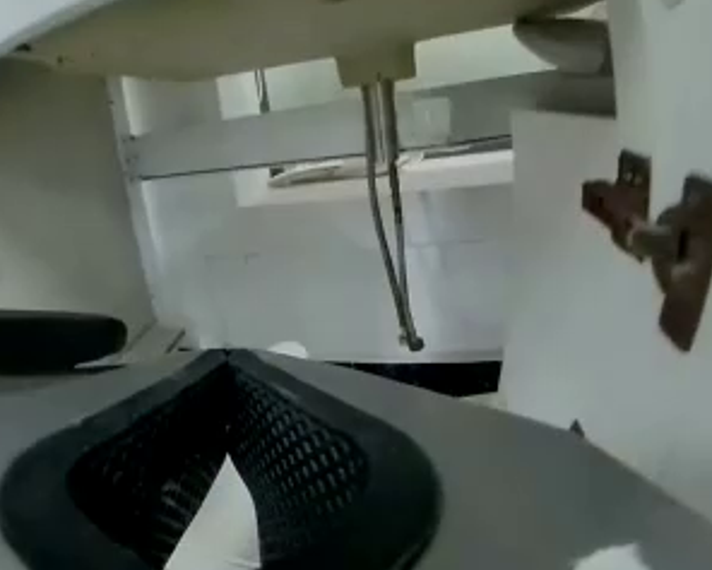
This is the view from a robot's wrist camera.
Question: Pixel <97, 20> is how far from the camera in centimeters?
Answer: 13.7 cm

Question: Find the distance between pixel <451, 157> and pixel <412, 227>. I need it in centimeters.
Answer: 21.9 cm

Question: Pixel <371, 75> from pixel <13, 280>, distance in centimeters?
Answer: 49.6 cm

